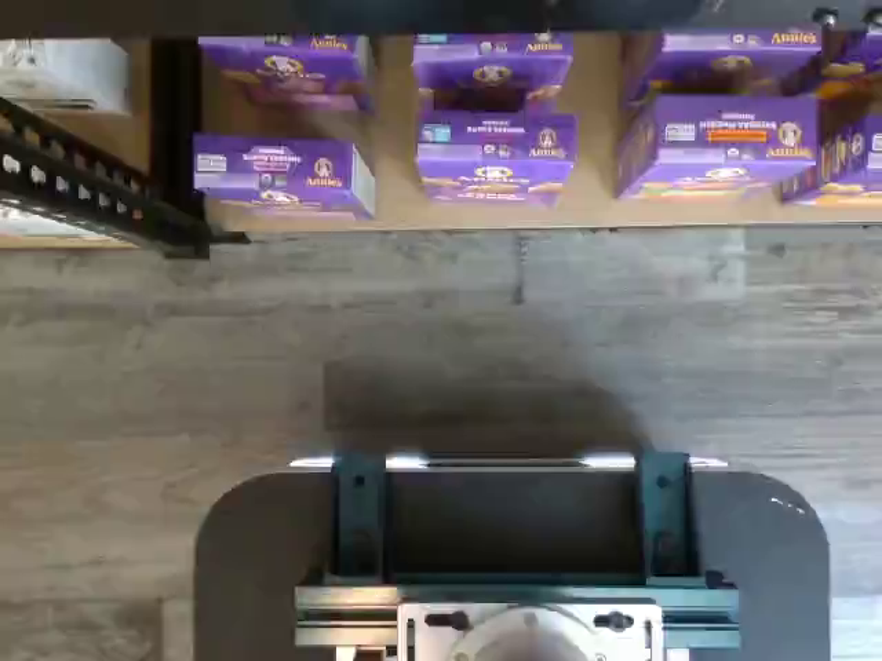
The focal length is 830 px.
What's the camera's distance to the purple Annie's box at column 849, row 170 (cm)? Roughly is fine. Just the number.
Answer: 77
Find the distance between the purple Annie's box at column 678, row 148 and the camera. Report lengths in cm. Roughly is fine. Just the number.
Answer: 73
